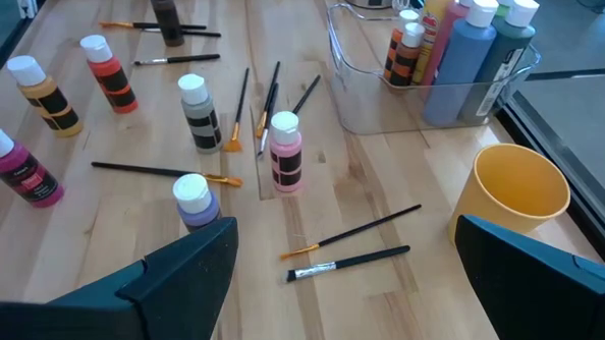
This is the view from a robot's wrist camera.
| the tall yellow bottle at (431,21) L/R of the jaws | Right |
| hand move to the tall red bottle at (105,65) | Left 27.7 cm, up 4.2 cm, forward 32.5 cm |
| approach-axis distance from fingertips to the purple bottle at (198,206) | 14.7 cm |
| the pink paint bottle at (25,175) side relative to gripper (left/right) | Left |
| fingertip plane to the pink paint bottle at (25,175) | 20.5 cm |
| required lateral move for the purple bottle at (198,206) | Left |
| EE vertical move in image to aim at the tall yellow bottle at (431,21) | Up |
